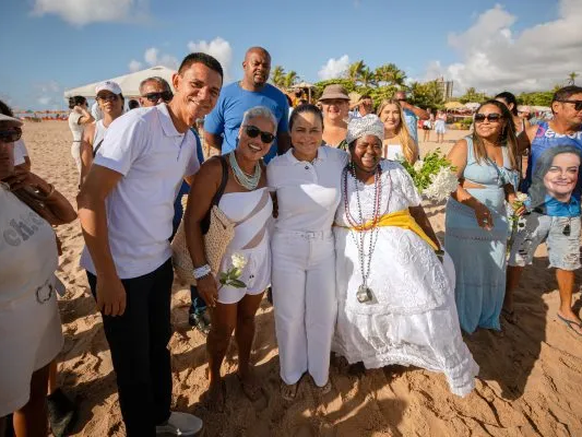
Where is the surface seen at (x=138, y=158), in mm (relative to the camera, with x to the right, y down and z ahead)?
(-905, -352, 1966)

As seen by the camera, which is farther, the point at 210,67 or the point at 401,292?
the point at 401,292

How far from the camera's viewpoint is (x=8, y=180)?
181 cm

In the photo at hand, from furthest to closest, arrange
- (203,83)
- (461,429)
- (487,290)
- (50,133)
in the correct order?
(50,133) > (487,290) > (461,429) > (203,83)

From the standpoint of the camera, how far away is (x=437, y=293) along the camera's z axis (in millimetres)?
2780

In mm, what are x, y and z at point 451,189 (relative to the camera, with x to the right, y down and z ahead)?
(1532, -277, 3170)

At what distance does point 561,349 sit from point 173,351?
4.38 meters

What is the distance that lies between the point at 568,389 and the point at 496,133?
262 centimetres

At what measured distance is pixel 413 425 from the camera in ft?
9.17

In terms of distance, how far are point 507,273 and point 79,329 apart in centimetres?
548

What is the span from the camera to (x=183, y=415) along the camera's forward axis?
269 cm

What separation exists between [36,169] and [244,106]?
12.5 metres

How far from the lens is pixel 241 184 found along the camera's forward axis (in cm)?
251

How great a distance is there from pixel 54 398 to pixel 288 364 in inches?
78.5

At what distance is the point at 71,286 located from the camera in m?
4.79

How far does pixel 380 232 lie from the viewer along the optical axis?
2.89 m

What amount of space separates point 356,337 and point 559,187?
2.97m

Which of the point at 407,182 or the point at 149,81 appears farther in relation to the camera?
the point at 149,81

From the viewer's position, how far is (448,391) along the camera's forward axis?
10.3 ft

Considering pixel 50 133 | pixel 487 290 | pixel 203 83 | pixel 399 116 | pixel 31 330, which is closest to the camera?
pixel 31 330

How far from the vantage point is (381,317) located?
2897mm

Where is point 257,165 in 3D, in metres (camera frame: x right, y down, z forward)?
(-0.28, -0.43, 2.72)

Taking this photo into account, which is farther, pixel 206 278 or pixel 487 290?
pixel 487 290
